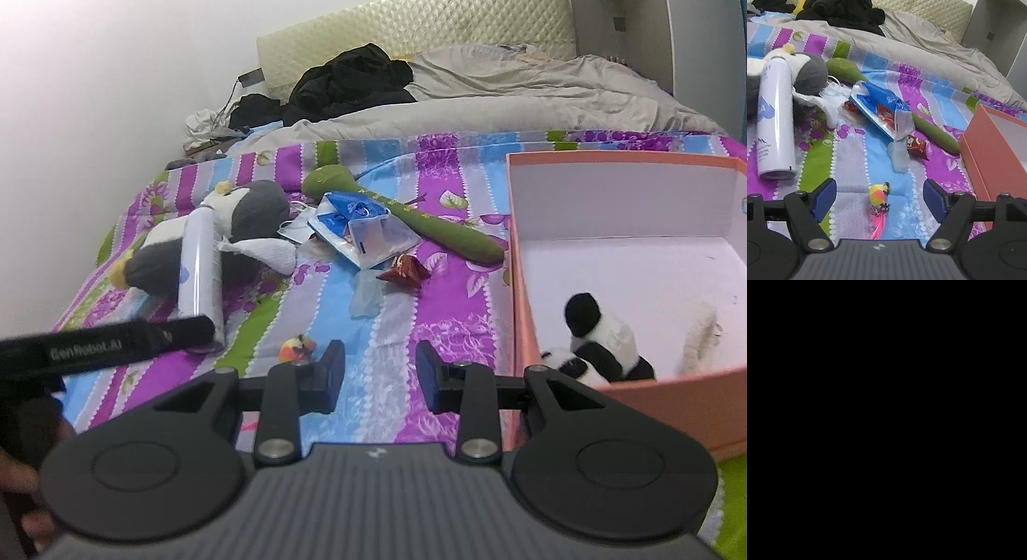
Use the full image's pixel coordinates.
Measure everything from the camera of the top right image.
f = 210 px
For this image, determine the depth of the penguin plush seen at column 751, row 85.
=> 280 millimeters
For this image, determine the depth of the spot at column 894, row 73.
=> 599 millimeters
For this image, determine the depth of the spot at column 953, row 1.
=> 1573 millimeters
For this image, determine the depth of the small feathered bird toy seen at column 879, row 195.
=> 265 millimeters
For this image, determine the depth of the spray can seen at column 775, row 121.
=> 258 millimeters
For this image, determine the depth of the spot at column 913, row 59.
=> 663 millimeters
